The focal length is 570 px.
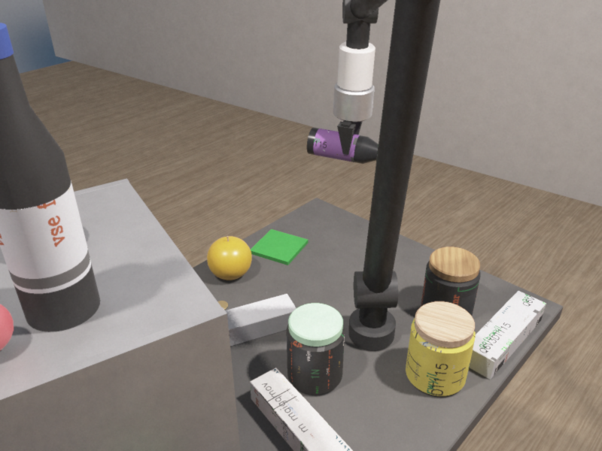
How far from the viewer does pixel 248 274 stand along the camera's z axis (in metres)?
1.05

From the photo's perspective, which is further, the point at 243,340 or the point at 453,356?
the point at 243,340

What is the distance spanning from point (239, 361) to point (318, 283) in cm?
22.5

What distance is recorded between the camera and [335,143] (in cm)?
118.6

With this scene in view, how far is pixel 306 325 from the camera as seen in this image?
77.8 centimetres

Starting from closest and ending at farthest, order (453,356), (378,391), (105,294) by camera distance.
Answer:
1. (105,294)
2. (453,356)
3. (378,391)

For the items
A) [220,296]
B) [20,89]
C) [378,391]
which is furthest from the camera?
[220,296]

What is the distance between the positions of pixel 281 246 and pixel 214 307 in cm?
62.7

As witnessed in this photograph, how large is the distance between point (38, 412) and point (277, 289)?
60.9cm

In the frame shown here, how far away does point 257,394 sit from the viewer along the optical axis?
2.560 feet

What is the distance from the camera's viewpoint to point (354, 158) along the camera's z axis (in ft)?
3.89

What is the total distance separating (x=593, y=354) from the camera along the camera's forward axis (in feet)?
6.89

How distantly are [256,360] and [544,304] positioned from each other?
1.534 feet

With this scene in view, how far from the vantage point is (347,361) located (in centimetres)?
86.9

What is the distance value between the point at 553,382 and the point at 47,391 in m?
1.94

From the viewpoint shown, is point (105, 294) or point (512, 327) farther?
point (512, 327)

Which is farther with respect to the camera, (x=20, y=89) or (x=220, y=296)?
(x=220, y=296)

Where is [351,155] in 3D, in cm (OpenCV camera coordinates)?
(10.3, -14.5, 118.3)

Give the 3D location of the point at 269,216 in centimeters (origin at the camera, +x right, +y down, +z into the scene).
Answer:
(-15.8, -4.4, 291.2)

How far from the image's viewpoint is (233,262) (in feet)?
3.26

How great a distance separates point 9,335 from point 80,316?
5.3 cm

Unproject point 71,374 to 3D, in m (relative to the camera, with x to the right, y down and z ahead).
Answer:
(-0.170, 0.111, 0.425)

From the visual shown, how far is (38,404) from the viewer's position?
0.42 metres
